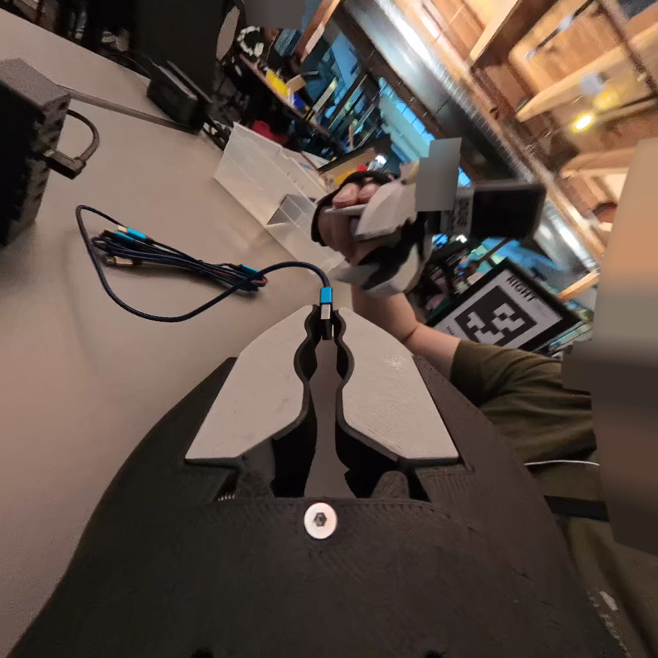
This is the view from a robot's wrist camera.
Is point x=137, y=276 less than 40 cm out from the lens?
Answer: Yes.
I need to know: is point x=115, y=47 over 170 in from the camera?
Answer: No.
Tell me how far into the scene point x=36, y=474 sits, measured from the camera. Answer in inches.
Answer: Around 5.5 in.
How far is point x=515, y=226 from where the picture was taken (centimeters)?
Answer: Around 22.5 cm.
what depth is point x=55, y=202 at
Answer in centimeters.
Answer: Around 25.1 cm.
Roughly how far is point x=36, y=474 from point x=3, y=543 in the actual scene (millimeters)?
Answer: Around 28 mm.
